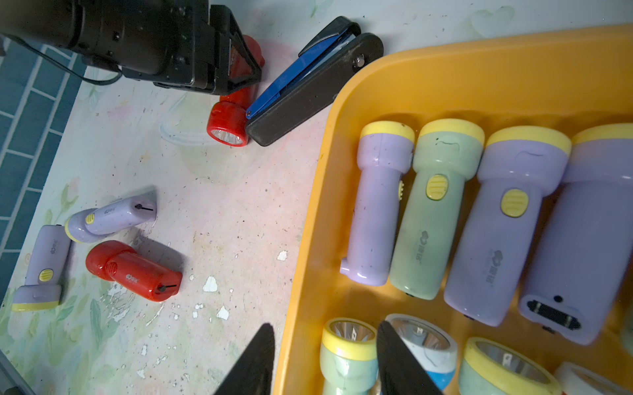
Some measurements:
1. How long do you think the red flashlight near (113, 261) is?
12.5 cm
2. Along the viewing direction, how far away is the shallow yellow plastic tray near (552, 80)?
13.9 cm
